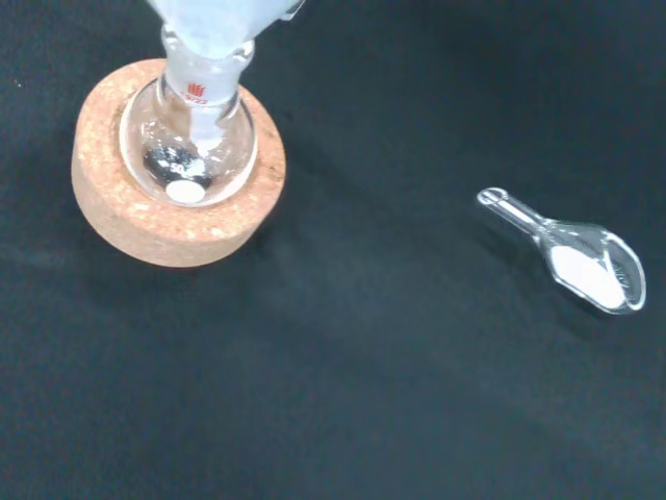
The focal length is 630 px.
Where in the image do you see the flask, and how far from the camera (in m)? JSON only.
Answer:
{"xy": [188, 141], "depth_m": 0.222}

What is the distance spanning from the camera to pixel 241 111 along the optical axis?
0.734ft

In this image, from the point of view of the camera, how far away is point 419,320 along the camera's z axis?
29.6cm

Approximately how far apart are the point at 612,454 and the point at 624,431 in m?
0.016

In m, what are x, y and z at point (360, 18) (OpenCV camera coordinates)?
(0.013, -0.127, 0.349)

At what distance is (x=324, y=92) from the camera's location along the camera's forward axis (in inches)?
12.60

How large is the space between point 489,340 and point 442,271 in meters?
0.040

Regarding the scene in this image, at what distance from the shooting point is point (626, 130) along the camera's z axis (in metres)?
0.416

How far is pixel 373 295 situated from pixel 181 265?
88 millimetres

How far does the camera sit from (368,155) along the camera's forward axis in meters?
0.318

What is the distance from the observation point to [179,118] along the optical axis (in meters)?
0.213

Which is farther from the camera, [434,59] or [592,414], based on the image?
[434,59]

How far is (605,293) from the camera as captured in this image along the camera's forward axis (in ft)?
1.119

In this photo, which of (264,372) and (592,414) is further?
(592,414)

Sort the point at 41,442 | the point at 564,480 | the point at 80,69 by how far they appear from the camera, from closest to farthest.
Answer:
the point at 41,442, the point at 80,69, the point at 564,480

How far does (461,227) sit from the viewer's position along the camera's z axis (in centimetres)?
32.7

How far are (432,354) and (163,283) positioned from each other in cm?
12.4

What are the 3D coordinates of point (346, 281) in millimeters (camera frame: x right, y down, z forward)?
(5, 14, 287)
